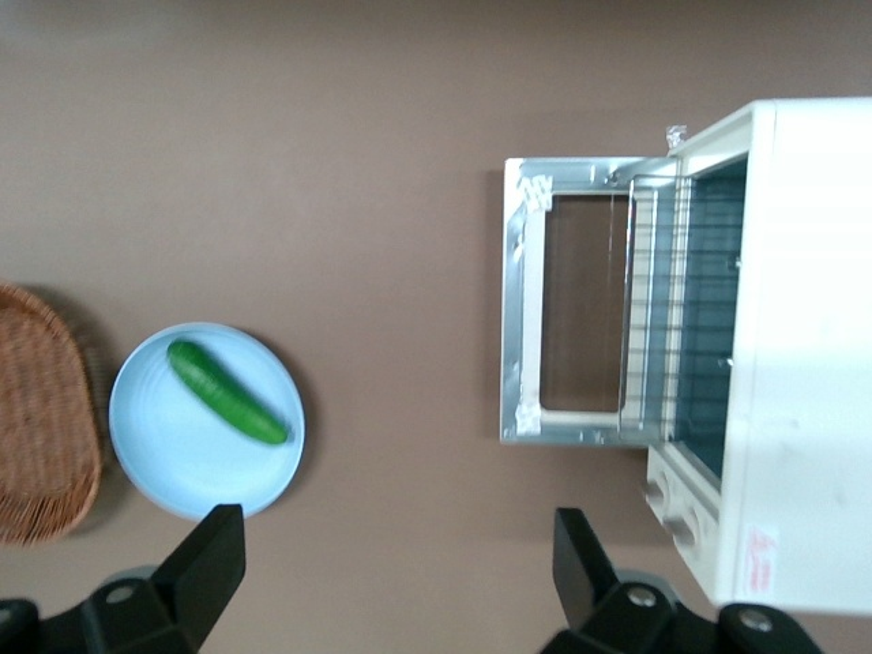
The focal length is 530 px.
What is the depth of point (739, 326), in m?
0.353
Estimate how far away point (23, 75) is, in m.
0.571
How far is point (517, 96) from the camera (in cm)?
54.0
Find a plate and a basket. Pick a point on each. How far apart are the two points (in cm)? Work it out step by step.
Plate: pixel (188, 462), depth: about 61.1 cm
Basket: pixel (49, 435), depth: about 61.9 cm
Offset across the image: about 17.3 cm
Depth offset = 61.9 - 61.1 = 0.8 cm
Straight-line distance = sqrt(offset across the image^2 + depth offset^2) = sqrt(17.3^2 + 0.8^2) = 17.3 cm
